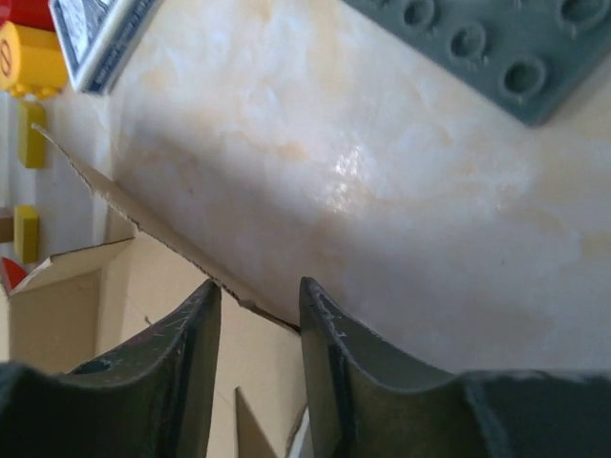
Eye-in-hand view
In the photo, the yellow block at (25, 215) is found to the left of the gripper.
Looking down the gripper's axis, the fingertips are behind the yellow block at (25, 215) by 6 inches.
